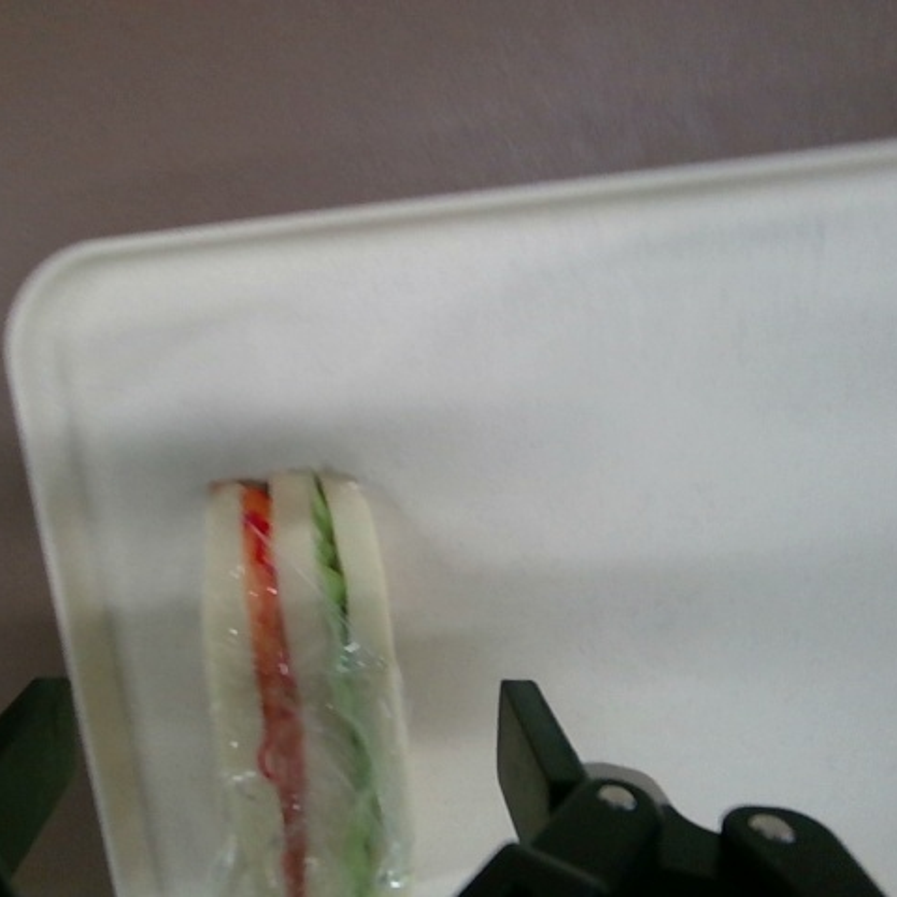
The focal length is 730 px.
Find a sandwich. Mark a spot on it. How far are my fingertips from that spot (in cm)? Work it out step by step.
Where the fingertips would meet: at (291, 690), depth ≈ 16.3 cm
Sandwich: at (303, 692), depth ≈ 18.7 cm
Forward = object depth - fingertip depth = 18.7 - 16.3 = 2.4 cm
Right of the fingertips ≈ 0.1 cm
Down from the fingertips ≈ 0.8 cm
Total distance = √(forward² + right² + down²) = √(2.4² + 0.1² + 0.8²) = 2.5 cm
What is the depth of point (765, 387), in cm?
20.6
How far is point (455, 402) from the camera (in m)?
0.215
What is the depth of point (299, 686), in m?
0.187
